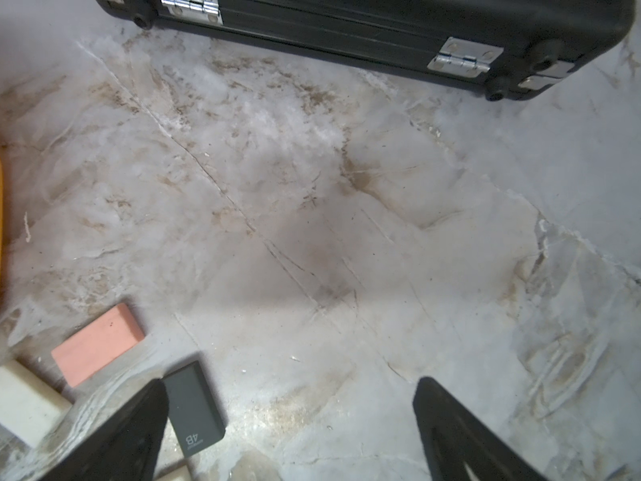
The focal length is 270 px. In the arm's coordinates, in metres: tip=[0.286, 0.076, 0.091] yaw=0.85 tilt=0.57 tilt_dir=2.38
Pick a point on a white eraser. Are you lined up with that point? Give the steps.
White eraser: pixel (24, 405)
Where the gripper would land: (290, 337)
Gap right in the image ≈ -0.152 m
Gap up in the image ≈ -0.033 m
Image right, in the arm's axes = (cos(yaw), sin(yaw)) = (cos(0.85), sin(0.85)) = (0.660, 0.751)
Image up, in the arm's axes = (-sin(yaw), cos(yaw)) = (-0.751, 0.660)
Move = gap right · image right + gap up · image up = -0.152 · (0.660, 0.751) + (-0.033) · (-0.751, 0.660) = (-0.076, -0.136) m
Goal = tip + move = (0.286, 0.076) + (-0.076, -0.136) = (0.210, -0.060) m
Length of the move = √((-0.076)² + (-0.136)²) = 0.156 m
Lined up (within 0.02 m)? 0.156 ≥ 0.02, so no
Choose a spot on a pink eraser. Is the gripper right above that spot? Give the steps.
Pink eraser: pixel (112, 333)
Where the gripper would land: (290, 337)
Gap right in the image ≈ -0.106 m
Gap up in the image ≈ 0.005 m
Image right, in the arm's axes = (cos(yaw), sin(yaw)) = (cos(0.85), sin(0.85)) = (0.660, 0.751)
Image up, in the arm's axes = (-sin(yaw), cos(yaw)) = (-0.751, 0.660)
Move = gap right · image right + gap up · image up = -0.106 · (0.660, 0.751) + 0.005 · (-0.751, 0.660) = (-0.074, -0.076) m
Goal = tip + move = (0.286, 0.076) + (-0.074, -0.076) = (0.212, 0.000) m
Length of the move = √((-0.074)² + (-0.076)²) = 0.106 m
Lined up (within 0.02 m)? 0.106 ≥ 0.02, so no
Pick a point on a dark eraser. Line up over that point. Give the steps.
Dark eraser: pixel (192, 411)
Where the gripper would land: (290, 337)
Gap right in the image ≈ -0.058 m
Gap up in the image ≈ -0.037 m
Image right, in the arm's axes = (cos(yaw), sin(yaw)) = (cos(0.85), sin(0.85)) = (0.660, 0.751)
Image up, in the arm's axes = (-sin(yaw), cos(yaw)) = (-0.751, 0.660)
Move = gap right · image right + gap up · image up = -0.058 · (0.660, 0.751) + (-0.037) · (-0.751, 0.660) = (-0.010, -0.068) m
Goal = tip + move = (0.286, 0.076) + (-0.010, -0.068) = (0.276, 0.008) m
Length of the move = √((-0.010)² + (-0.068)²) = 0.069 m
Lined up before the move (within 0.02 m)? 0.069 ≥ 0.02, so no
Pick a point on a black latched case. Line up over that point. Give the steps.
Black latched case: pixel (502, 49)
Where the gripper would land: (290, 337)
Gap right in the image ≈ 0.116 m
Gap up in the image ≈ 0.155 m
Image right, in the arm's axes = (cos(yaw), sin(yaw)) = (cos(0.85), sin(0.85)) = (0.660, 0.751)
Image up, in the arm's axes = (-sin(yaw), cos(yaw)) = (-0.751, 0.660)
Move = gap right · image right + gap up · image up = 0.116 · (0.660, 0.751) + 0.155 · (-0.751, 0.660) = (-0.040, 0.189) m
Goal = tip + move = (0.286, 0.076) + (-0.040, 0.189) = (0.246, 0.265) m
Length of the move = √((-0.040)² + 0.189²) = 0.193 m
Lined up before the move (within 0.02 m)? 0.193 ≥ 0.02, so no
